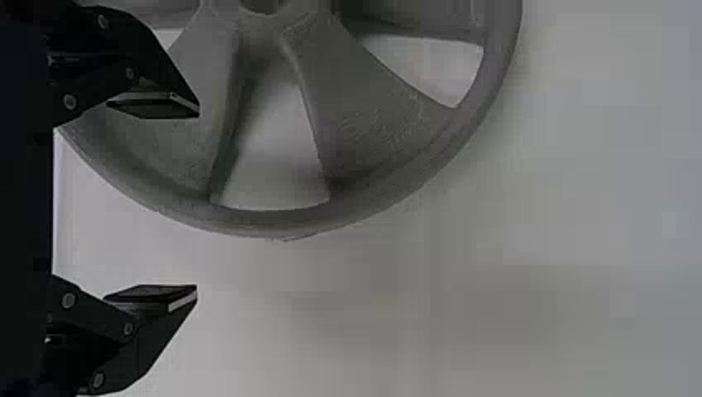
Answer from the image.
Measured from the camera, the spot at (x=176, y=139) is 8.8 inches away.
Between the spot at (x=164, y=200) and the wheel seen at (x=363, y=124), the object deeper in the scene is the wheel seen at (x=363, y=124).
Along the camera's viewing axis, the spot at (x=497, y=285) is 9.5 inches out.
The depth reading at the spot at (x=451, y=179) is 9.7 inches.
